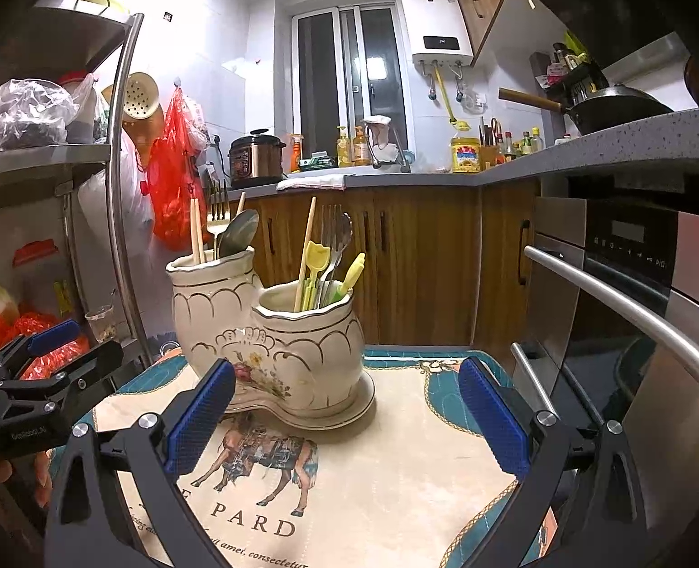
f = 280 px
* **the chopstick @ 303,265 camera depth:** 250 millimeters
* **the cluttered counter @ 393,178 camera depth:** 945 millimeters
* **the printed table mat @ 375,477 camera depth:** 167 millimeters
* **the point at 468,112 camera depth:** 1250 millimeters
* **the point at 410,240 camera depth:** 1025 millimeters
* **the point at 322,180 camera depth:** 986 millimeters
